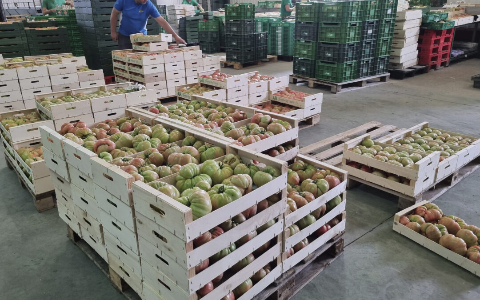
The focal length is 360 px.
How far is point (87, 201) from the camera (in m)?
2.992
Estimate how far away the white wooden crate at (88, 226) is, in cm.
309.2
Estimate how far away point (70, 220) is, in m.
3.469
